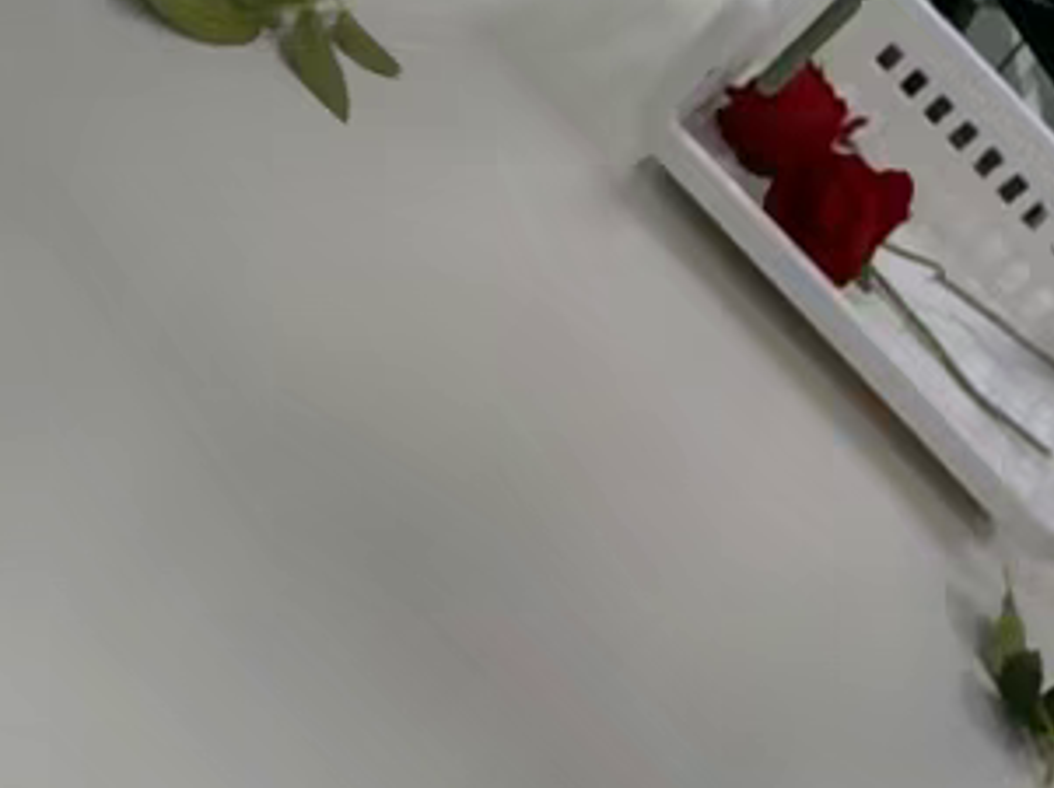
How wide is the red rose @ (842, 218), so I know how far to open the claw? A rough figure will do.
~62 mm
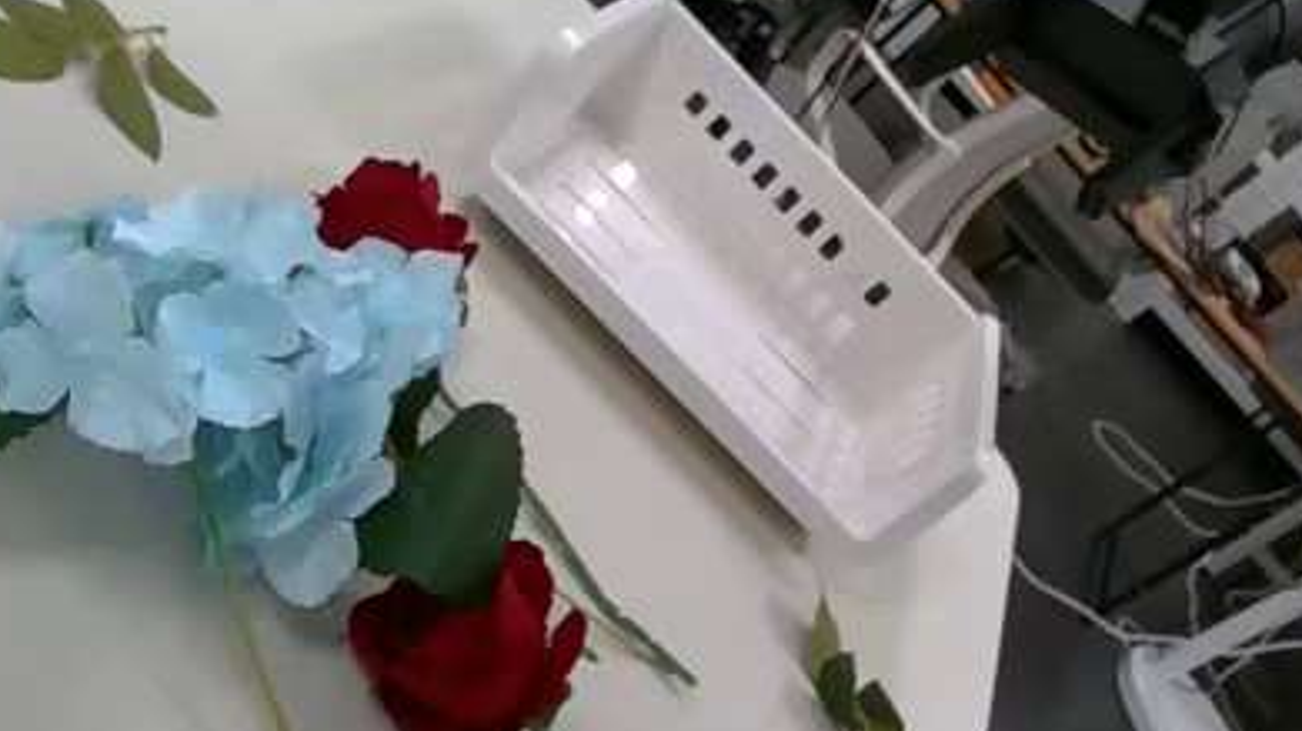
How wide is the large green leaf @ (455, 509), so I know how far to open the claw? A rough figure will do.
~47 mm
